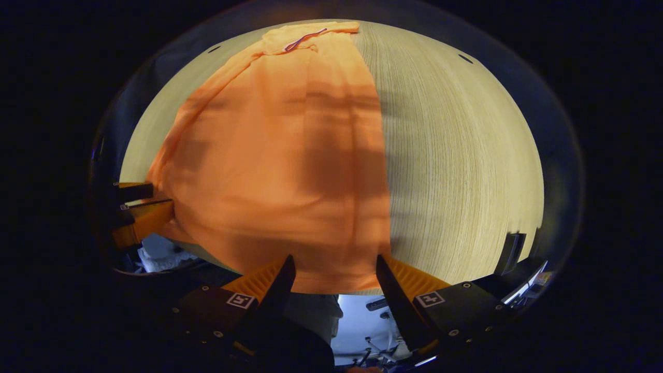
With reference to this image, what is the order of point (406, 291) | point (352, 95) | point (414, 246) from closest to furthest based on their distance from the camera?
point (406, 291) < point (414, 246) < point (352, 95)

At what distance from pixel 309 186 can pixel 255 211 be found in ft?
0.182

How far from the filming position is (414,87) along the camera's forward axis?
6.05 inches

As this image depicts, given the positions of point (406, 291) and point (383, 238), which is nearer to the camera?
point (406, 291)

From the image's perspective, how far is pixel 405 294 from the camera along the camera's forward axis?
0.075 metres

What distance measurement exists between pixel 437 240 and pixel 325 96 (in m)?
0.198

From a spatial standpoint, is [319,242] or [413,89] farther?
[413,89]

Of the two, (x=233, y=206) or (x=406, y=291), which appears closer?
(x=406, y=291)

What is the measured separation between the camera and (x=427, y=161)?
0.139m

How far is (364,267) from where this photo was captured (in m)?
0.129

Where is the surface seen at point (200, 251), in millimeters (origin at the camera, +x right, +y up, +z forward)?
(-156, -81, 138)

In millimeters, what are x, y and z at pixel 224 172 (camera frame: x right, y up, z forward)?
(-105, 21, 136)

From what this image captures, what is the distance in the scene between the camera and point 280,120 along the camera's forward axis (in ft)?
0.470

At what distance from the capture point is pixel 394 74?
158 millimetres

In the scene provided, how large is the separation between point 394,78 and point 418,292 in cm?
25.3

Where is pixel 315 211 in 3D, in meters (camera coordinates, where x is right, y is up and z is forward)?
(-0.014, -0.018, 0.134)

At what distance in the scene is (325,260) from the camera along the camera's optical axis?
0.426ft

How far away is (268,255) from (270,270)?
0.082ft

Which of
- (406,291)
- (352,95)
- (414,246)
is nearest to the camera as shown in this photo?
(406,291)

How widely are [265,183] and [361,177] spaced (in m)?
0.083

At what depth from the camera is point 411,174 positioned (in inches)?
5.43

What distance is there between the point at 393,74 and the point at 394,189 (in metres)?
0.180

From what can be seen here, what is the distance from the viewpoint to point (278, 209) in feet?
0.445
